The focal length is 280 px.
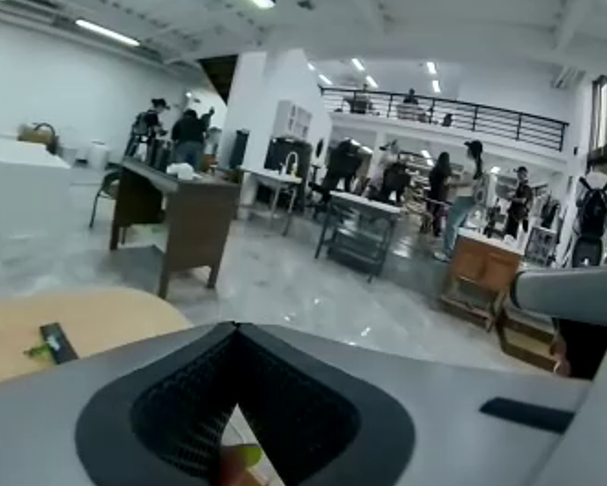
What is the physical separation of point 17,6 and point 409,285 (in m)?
6.85

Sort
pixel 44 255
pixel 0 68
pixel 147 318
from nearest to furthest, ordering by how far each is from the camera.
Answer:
pixel 147 318, pixel 44 255, pixel 0 68

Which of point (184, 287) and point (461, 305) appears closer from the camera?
point (184, 287)

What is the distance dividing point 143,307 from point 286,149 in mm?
3334

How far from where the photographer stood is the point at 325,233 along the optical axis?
3.38 m

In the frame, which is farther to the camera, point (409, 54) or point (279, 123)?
point (279, 123)

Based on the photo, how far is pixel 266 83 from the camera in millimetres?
3450

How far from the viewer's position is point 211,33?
355.9 centimetres

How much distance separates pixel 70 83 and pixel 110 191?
146.98 inches

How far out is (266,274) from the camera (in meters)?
2.41

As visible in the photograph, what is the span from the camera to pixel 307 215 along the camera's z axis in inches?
154.22

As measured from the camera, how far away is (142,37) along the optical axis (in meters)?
3.22

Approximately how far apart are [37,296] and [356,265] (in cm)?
294.7

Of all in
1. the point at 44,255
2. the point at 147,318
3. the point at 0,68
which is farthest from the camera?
the point at 0,68

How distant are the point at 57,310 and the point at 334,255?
2.93 m

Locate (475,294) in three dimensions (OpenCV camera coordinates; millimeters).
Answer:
(1626, 518, 2575)

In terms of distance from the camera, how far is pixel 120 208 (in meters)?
1.72

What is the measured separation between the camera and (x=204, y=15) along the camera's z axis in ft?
9.66

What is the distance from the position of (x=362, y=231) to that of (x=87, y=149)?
5.10m

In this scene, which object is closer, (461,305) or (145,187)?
(145,187)

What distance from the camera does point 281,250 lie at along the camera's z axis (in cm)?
311.0

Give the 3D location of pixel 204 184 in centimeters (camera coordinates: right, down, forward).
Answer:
(-54.7, -32.1, 144.8)

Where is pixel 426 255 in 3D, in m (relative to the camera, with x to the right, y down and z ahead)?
(1.406, 0.172, 3.225)
